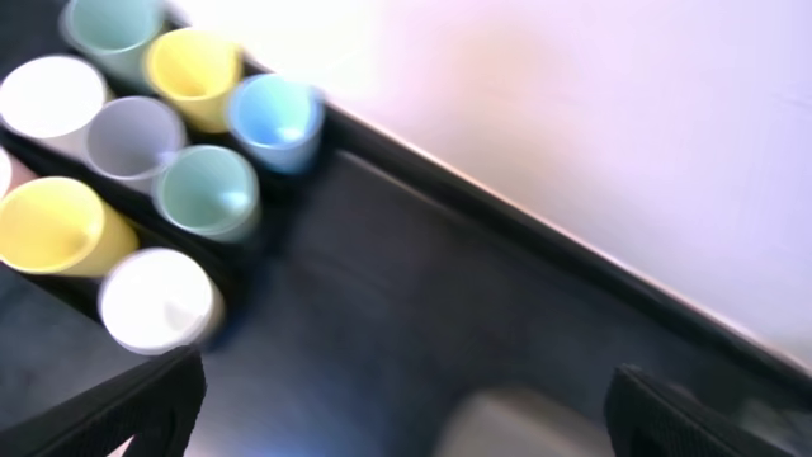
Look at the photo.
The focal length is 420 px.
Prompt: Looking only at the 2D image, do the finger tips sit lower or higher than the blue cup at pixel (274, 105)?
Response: Lower

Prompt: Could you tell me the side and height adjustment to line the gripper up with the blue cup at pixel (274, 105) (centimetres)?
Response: Left by 12.0 centimeters; up by 0.2 centimeters

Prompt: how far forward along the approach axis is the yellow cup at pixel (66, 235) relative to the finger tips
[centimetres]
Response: Approx. 21.4 centimeters

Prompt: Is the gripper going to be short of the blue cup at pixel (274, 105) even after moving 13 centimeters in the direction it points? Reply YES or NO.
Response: YES

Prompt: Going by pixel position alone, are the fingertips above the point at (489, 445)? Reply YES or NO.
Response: YES

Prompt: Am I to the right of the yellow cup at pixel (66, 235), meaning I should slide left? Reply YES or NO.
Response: YES

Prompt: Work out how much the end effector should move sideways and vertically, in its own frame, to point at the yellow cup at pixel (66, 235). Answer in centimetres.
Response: Left by 27.4 centimeters; down by 8.2 centimeters

